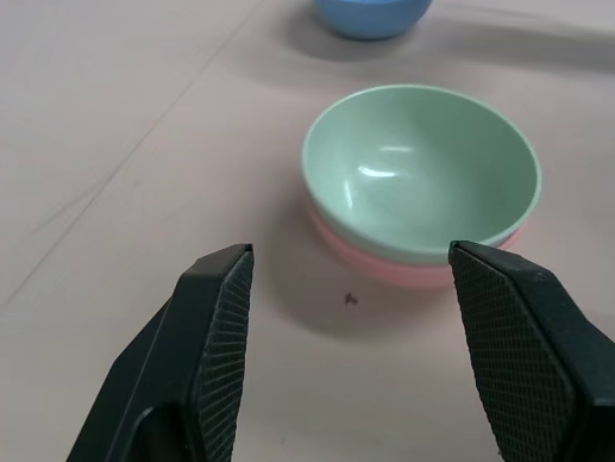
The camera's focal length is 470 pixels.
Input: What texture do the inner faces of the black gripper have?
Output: Fine, closely spaced ridges
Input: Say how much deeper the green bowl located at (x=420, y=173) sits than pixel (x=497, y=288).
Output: 25.0 cm
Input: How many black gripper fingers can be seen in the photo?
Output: Two black gripper fingers can be seen.
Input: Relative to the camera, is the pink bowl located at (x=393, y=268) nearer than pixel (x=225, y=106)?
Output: yes
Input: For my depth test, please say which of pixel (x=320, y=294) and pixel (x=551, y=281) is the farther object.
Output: pixel (x=320, y=294)
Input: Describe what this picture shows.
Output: A black gripper is open in front of a pale green bowl nested in a pink one on a light surface, with part of a blue bowl visible behind them.
